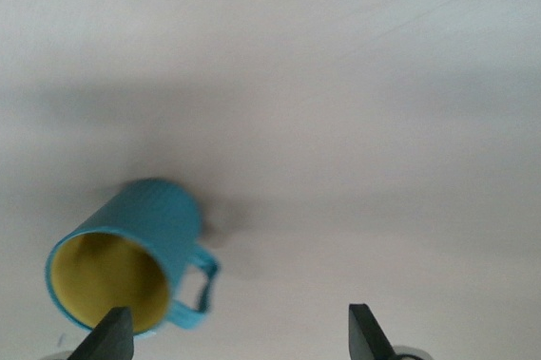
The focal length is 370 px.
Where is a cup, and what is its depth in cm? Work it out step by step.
Position in the image: (126, 256)
Endpoints: (78, 324), (200, 223)
Span in the image = √((200 - 78)² + (324 - 223)²) = 158 px
Real span ≈ 10.8 cm
Distance from the camera = focal length · real span / span in the image = 370 · 10.8 / 158 = 25.3 cm
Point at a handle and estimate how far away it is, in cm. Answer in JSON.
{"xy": [183, 316], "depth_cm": 27.5}
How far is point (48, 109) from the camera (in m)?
0.281
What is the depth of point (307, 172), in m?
0.291
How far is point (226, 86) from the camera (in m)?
0.269
